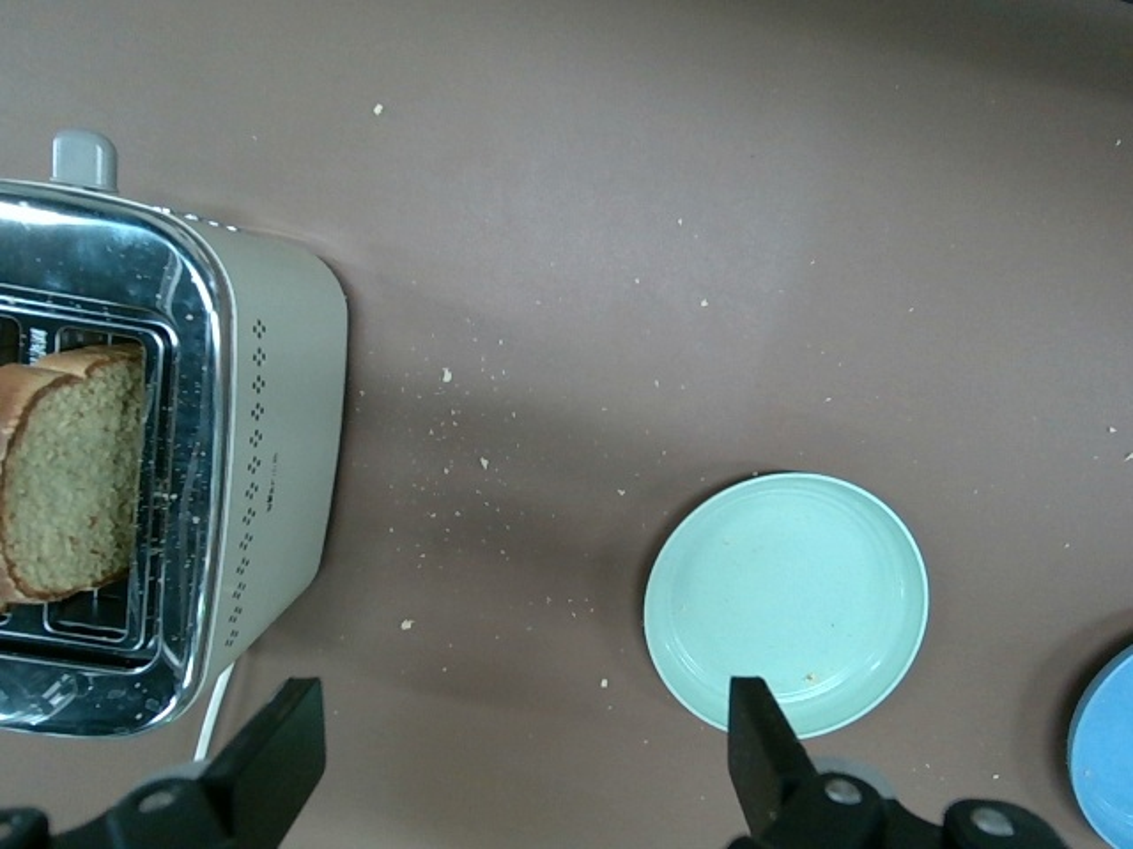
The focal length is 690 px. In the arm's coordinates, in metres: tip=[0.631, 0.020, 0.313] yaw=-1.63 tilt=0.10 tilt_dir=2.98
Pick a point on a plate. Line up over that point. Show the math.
Plate: at (788, 582)
Spot straight below the gripper: (562, 435)
Offset right in the picture: about 0.160 m
Offset up in the picture: about -0.112 m
Picture right, in the arm's axes = (cos(yaw), sin(yaw)) = (cos(-1.63), sin(-1.63)) = (-0.059, -0.998)
Picture up, in the arm's axes = (-sin(yaw), cos(yaw)) = (0.998, -0.059)
Move = offset right * picture right + offset up * picture up = 0.160 * (-0.059, -0.998) + (-0.112) * (0.998, -0.059) = (-0.121, -0.153) m
Target = tip + move = (0.631, 0.020) + (-0.121, -0.153) = (0.510, -0.133) m
Length of the move = sqrt((-0.121)^2 + (-0.153)^2) = 0.195 m
Lined up to begin with (within 0.02 m)? 0.195 >= 0.02, so no
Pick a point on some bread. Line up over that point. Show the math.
Bread: at (73, 405)
Spot straight below the gripper: (562, 435)
Offset right in the picture: about -0.193 m
Offset up in the picture: about 0.055 m
Picture right, in the arm's axes = (cos(yaw), sin(yaw)) = (cos(-1.63), sin(-1.63)) = (-0.059, -0.998)
Picture up, in the arm's axes = (-sin(yaw), cos(yaw)) = (0.998, -0.059)
Move = offset right * picture right + offset up * picture up = -0.193 * (-0.059, -0.998) + 0.055 * (0.998, -0.059) = (0.066, 0.189) m
Target = tip + move = (0.631, 0.020) + (0.066, 0.189) = (0.697, 0.209) m
Length of the move = sqrt(0.066^2 + 0.189^2) = 0.200 m
Lined up to begin with (within 0.02 m)? 0.200 >= 0.02, so no
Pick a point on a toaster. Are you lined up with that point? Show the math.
Toaster: at (234, 313)
Spot straight below the gripper: (562, 435)
Offset right in the picture: about -0.137 m
Offset up in the picture: about 0.089 m
Picture right, in the arm's axes = (cos(yaw), sin(yaw)) = (cos(-1.63), sin(-1.63)) = (-0.059, -0.998)
Picture up, in the arm's axes = (-sin(yaw), cos(yaw)) = (0.998, -0.059)
Move = offset right * picture right + offset up * picture up = -0.137 * (-0.059, -0.998) + 0.089 * (0.998, -0.059) = (0.097, 0.131) m
Target = tip + move = (0.631, 0.020) + (0.097, 0.131) = (0.728, 0.151) m
Length of the move = sqrt(0.097^2 + 0.131^2) = 0.163 m
Lined up (within 0.02 m)? 0.163 >= 0.02, so no
